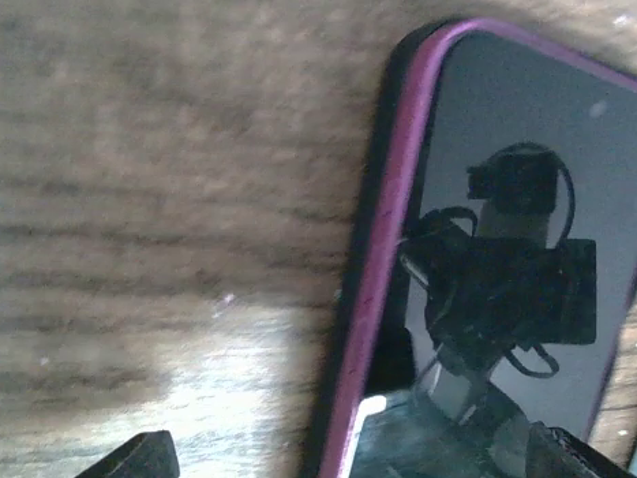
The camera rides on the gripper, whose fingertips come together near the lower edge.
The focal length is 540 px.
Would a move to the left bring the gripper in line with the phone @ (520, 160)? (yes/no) no
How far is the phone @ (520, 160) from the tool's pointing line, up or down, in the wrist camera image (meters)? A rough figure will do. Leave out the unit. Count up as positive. +0.05
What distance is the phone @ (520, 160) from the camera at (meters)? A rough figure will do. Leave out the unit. 0.11
